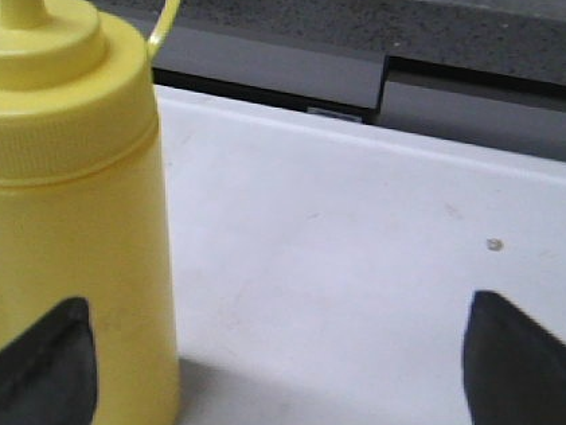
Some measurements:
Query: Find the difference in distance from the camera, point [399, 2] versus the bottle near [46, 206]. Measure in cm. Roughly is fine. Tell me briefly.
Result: Close to 21 cm.
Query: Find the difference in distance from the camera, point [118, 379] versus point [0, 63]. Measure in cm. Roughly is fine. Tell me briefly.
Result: Close to 7 cm.
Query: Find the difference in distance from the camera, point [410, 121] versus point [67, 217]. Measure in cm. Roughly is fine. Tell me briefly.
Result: Close to 27 cm.
